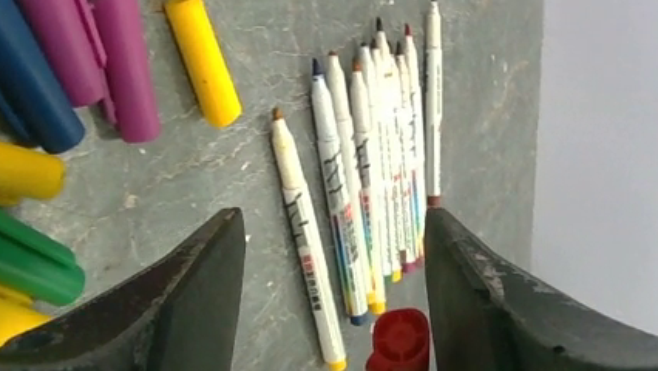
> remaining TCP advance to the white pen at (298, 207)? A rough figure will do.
5 centimetres
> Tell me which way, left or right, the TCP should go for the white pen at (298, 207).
left
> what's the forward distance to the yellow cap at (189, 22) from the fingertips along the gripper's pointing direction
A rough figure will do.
6 centimetres
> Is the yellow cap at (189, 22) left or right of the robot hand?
left
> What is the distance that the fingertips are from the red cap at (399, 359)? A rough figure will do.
4 centimetres
